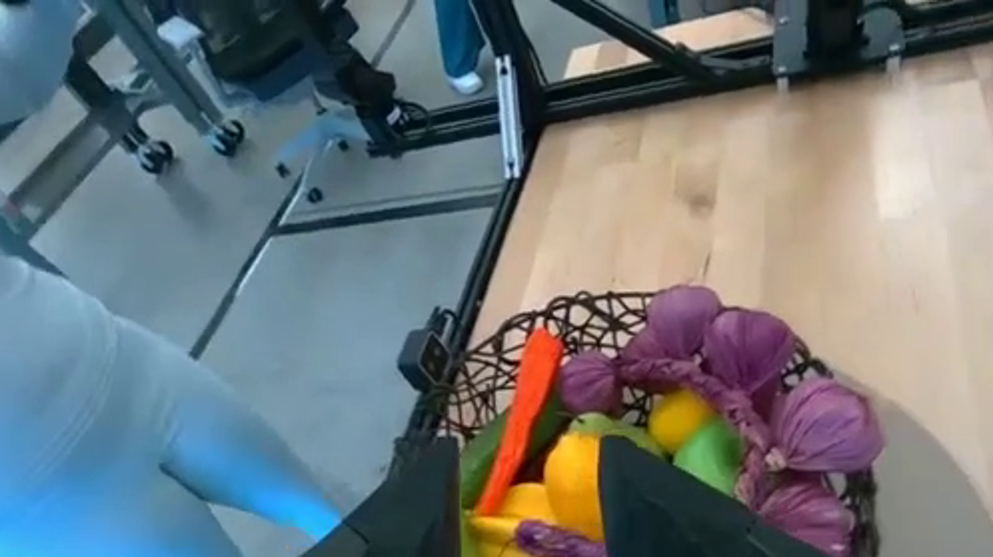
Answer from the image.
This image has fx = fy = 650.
- From the wrist camera view, how far is the basket @ <860, 492> from the fingertips? Report lengths in m.
- 0.296 metres
